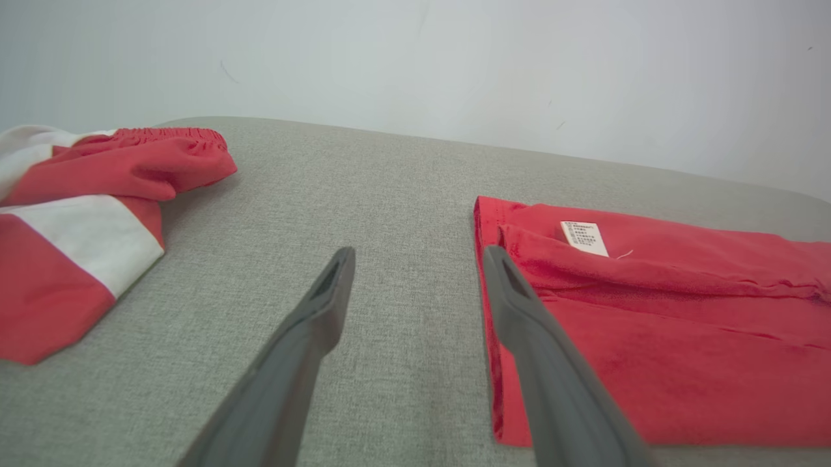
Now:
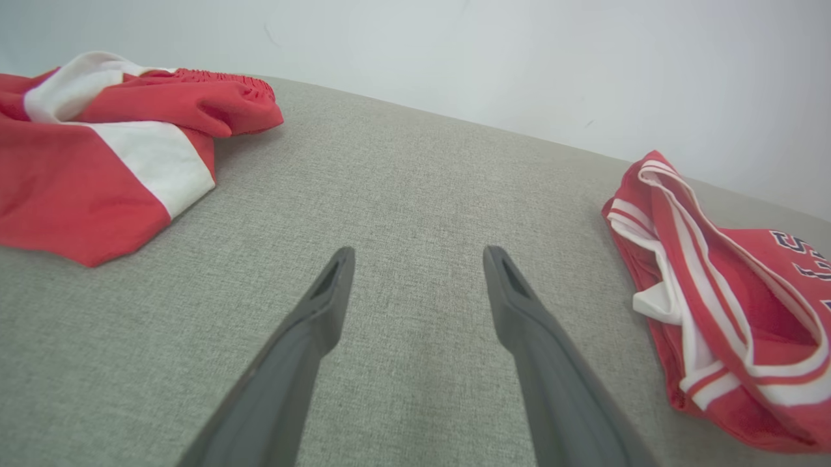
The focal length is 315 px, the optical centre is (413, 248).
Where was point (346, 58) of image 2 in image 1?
[308, 87]
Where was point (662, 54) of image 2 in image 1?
[623, 50]
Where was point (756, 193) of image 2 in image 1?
[734, 174]
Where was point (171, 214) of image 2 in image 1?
[115, 294]
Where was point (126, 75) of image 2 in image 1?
[56, 148]
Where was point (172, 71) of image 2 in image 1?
[111, 134]
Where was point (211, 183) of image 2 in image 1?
[159, 251]
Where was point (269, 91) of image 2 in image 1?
[218, 140]
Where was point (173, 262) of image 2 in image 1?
[119, 347]
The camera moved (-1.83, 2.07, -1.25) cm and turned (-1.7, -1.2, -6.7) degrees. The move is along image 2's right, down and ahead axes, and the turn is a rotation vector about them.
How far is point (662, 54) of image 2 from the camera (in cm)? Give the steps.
In image 1: (623, 50)
Lens distortion: too large to triangulate
Depth by eye ≈ 47.8 cm
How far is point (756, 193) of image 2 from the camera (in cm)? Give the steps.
In image 1: (734, 174)
Lens distortion: too large to triangulate
Depth by eye ≈ 59.5 cm
